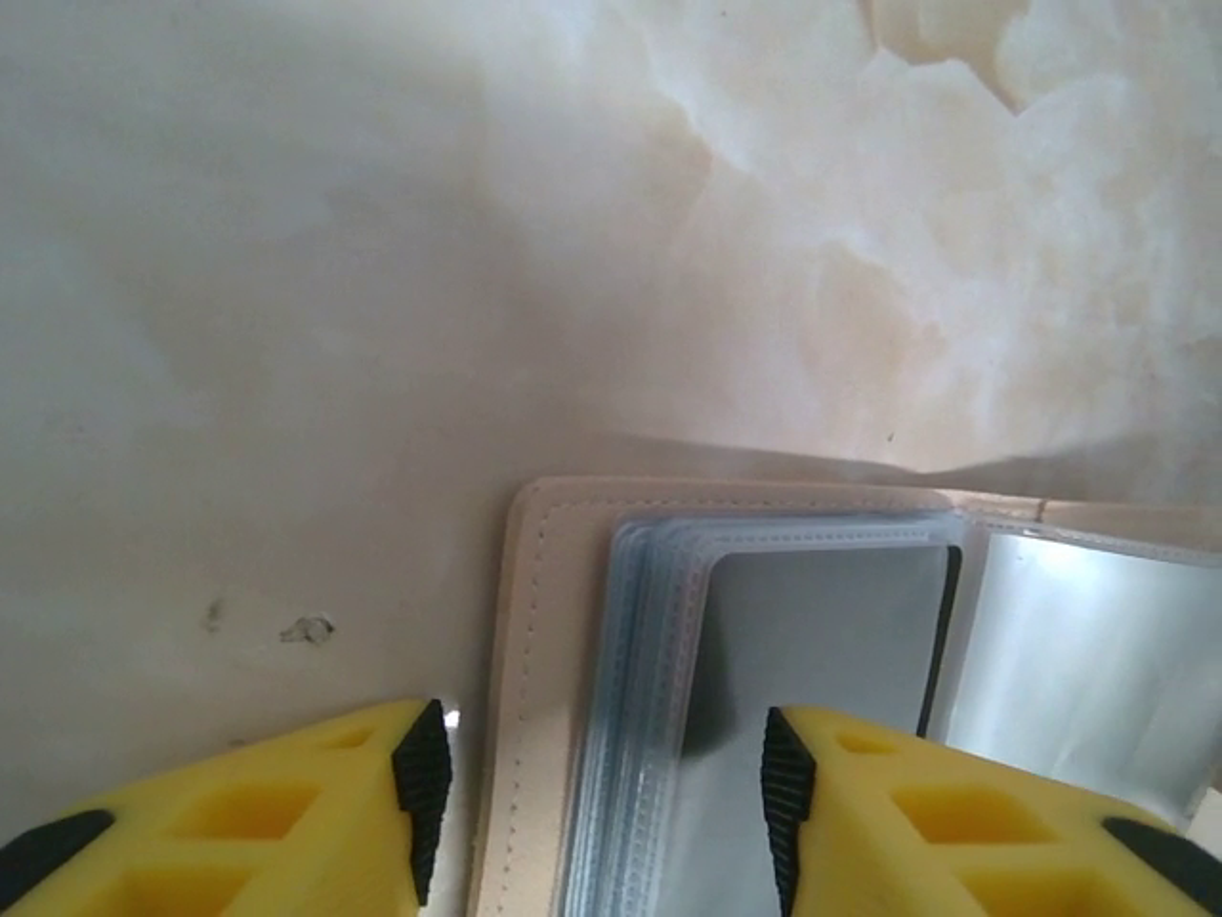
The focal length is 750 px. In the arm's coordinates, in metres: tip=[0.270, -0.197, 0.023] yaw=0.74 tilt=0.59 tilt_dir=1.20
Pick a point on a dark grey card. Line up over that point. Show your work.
Dark grey card: at (821, 631)
Going straight down, the gripper lands at: (578, 714)
Gap right in the picture ≈ 0.037 m
Gap up in the picture ≈ 0.007 m
Picture right, in the arm's axes = (cos(yaw), sin(yaw)) = (cos(0.74), sin(0.74)) = (0.738, 0.674)
Picture up, in the arm's axes = (-sin(yaw), cos(yaw)) = (-0.674, 0.738)
Move = gap right · picture right + gap up · picture up = 0.037 · (0.738, 0.674) + 0.007 · (-0.674, 0.738) = (0.023, 0.030) m
Target = tip + move = (0.270, -0.197) + (0.023, 0.030) = (0.293, -0.167) m
Length of the move = √(0.023² + 0.030²) = 0.038 m
Lined up before the move (within 0.02 m)? 0.038 ≥ 0.02, so no
